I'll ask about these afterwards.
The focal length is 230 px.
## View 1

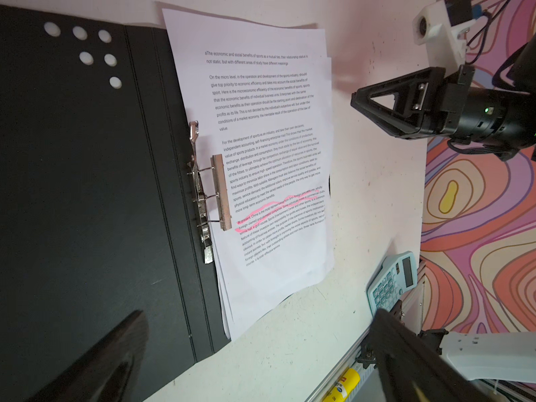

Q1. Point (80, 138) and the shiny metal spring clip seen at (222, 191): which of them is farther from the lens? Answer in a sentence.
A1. The shiny metal spring clip seen at (222, 191) is the farther one.

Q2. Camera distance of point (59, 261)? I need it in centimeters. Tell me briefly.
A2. Close to 15.7 cm.

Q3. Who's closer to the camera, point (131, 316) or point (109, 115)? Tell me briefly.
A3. Point (131, 316), I think.

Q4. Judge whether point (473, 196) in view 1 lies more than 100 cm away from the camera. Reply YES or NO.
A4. NO.

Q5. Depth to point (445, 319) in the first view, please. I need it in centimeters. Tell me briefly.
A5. Somewhere near 77.2 cm.

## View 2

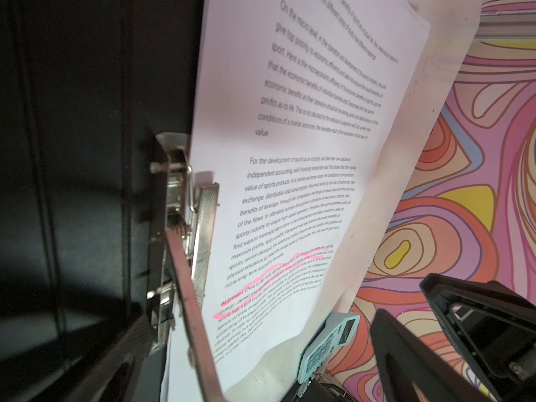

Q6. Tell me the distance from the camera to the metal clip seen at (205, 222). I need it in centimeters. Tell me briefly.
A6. Maybe 9.6 cm.

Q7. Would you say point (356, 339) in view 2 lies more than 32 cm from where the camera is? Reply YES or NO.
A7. YES.

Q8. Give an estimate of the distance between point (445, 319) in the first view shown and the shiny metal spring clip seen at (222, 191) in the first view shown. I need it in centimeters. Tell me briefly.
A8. About 91.1 cm.

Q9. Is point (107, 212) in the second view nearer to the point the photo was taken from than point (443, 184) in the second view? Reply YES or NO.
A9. YES.

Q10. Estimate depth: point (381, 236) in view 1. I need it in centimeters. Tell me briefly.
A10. Approximately 52.2 cm.

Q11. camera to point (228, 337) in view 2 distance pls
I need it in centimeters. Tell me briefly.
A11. Estimated at 16.6 cm.

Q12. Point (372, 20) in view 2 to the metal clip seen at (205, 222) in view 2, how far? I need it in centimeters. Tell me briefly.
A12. Somewhere around 15.3 cm.

